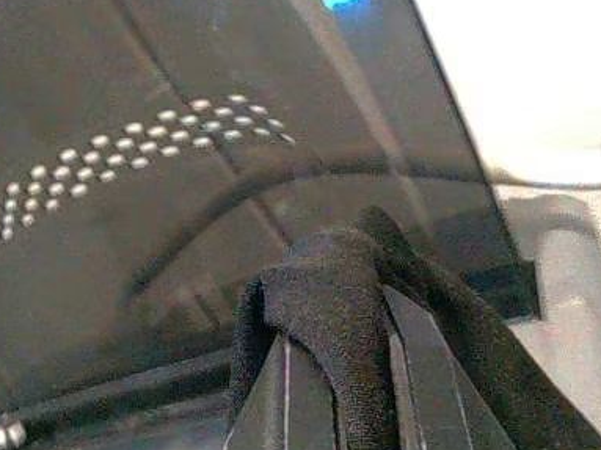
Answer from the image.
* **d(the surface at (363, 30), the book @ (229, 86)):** No book in this image
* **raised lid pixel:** (174, 170)
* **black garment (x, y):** (338, 311)
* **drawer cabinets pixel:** No drawer cabinets in view
